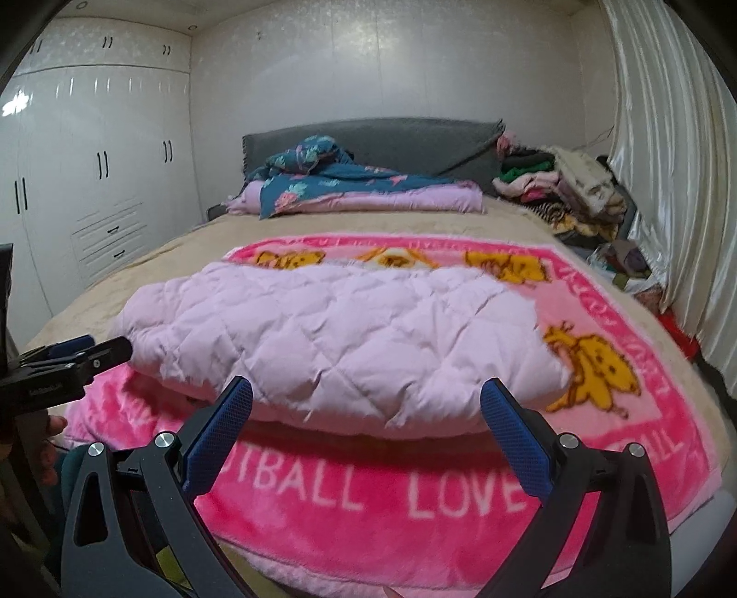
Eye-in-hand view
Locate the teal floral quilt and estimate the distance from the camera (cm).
(332, 180), 152.6 cm

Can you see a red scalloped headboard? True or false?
false

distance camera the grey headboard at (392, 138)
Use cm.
193.3 cm

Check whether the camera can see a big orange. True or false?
false

